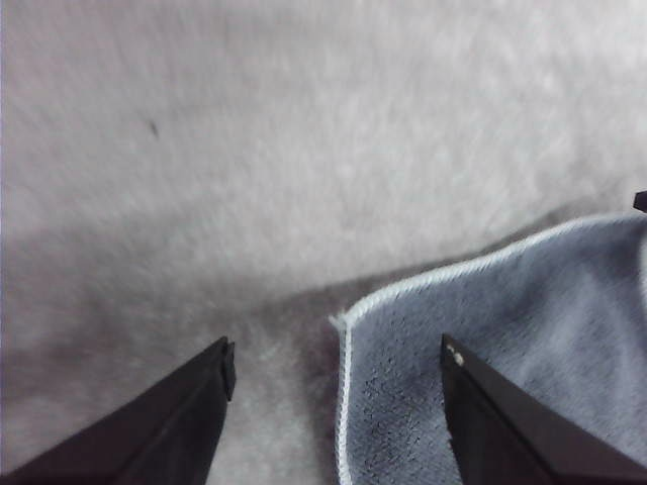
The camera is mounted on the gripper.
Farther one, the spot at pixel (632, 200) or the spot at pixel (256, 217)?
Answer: Between the spot at pixel (632, 200) and the spot at pixel (256, 217), the greater distance from the camera belongs to the spot at pixel (632, 200).
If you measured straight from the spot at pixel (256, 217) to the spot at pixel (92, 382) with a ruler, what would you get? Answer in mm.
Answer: Between the spot at pixel (256, 217) and the spot at pixel (92, 382), the distance is 73 mm.
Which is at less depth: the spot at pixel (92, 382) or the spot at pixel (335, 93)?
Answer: Between the spot at pixel (92, 382) and the spot at pixel (335, 93), the one closer to the camera is the spot at pixel (92, 382).
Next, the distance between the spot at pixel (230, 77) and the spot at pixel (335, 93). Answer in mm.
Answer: Between the spot at pixel (230, 77) and the spot at pixel (335, 93), the distance is 48 mm.
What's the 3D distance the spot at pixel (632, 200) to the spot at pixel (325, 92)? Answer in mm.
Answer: The direct distance between the spot at pixel (632, 200) and the spot at pixel (325, 92) works out to 264 mm.
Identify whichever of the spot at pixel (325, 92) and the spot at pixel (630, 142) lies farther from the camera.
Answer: Given the spot at pixel (325, 92) and the spot at pixel (630, 142), the farther one from the lens is the spot at pixel (630, 142).
